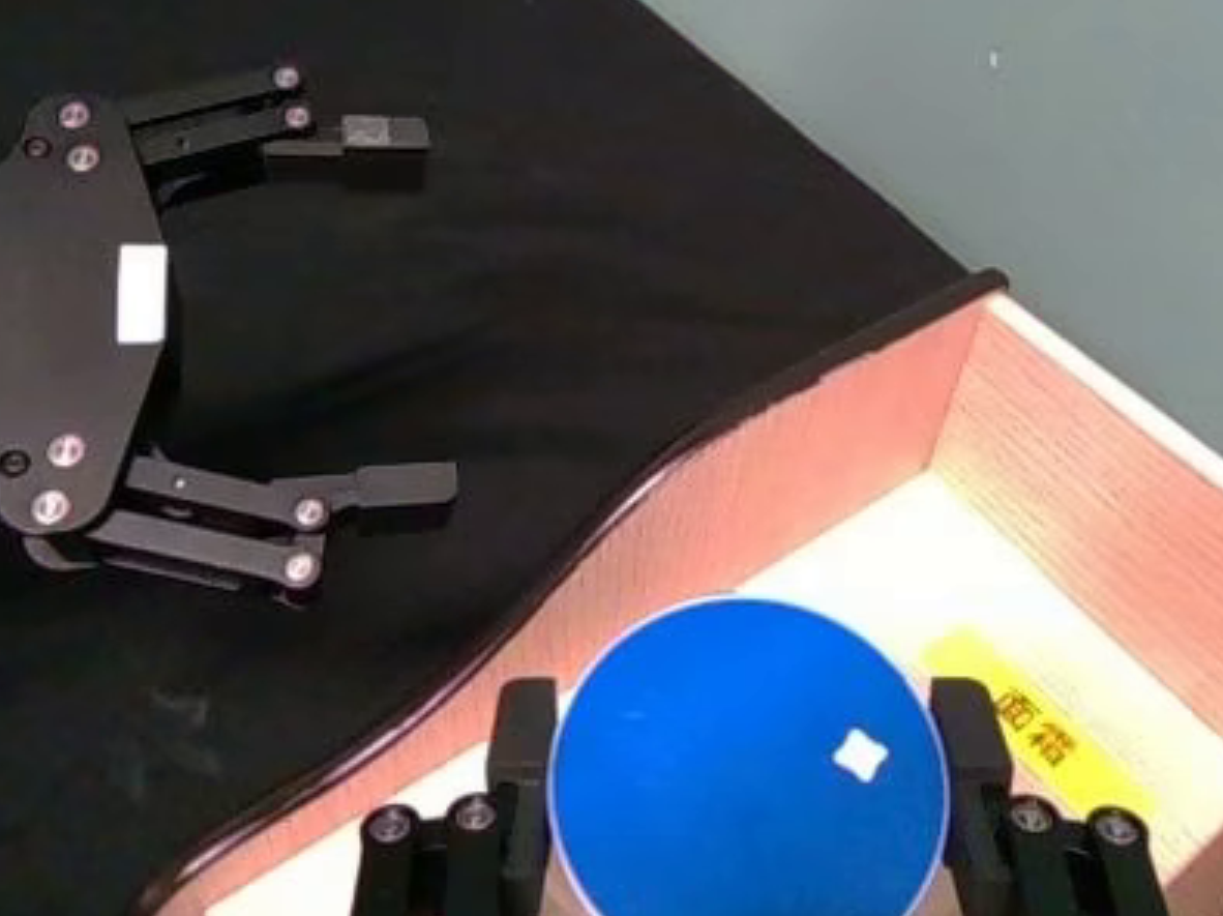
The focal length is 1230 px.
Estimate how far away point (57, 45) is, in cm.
53.1
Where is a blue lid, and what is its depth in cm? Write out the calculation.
Position in the image: (746, 790)
Endpoints: (550, 785), (948, 785)
Span in the image = 948 - 550 = 398 px
True span ≈ 4.5 cm
Depth = focal length * true span / span in the image = 1230 * 4.5 / 398 = 13.9 cm
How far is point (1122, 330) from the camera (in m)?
0.44
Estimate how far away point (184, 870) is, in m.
0.19
